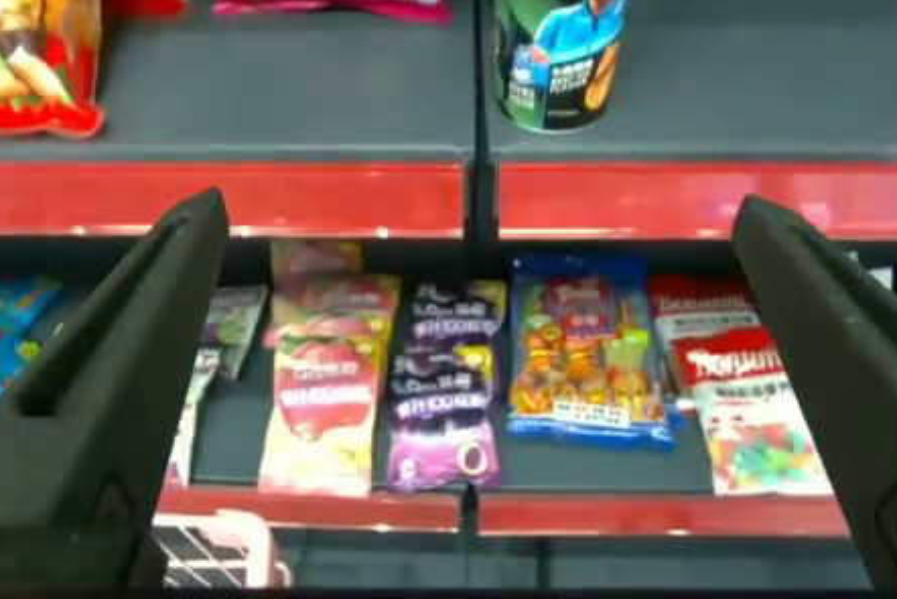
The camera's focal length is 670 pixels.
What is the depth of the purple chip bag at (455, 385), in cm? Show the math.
Actual size ≈ 11.2 cm
Edge pixels: (390, 383), (493, 387)
Size in the image = sqrt((493 - 390)^2 + (387 - 383)^2) = 103 px
Depth = focal length * actual size / size in the image = 670 * 11.2 / 103 = 72.9 cm
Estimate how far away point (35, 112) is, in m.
0.374
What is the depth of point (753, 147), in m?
0.346
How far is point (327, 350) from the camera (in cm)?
72.3
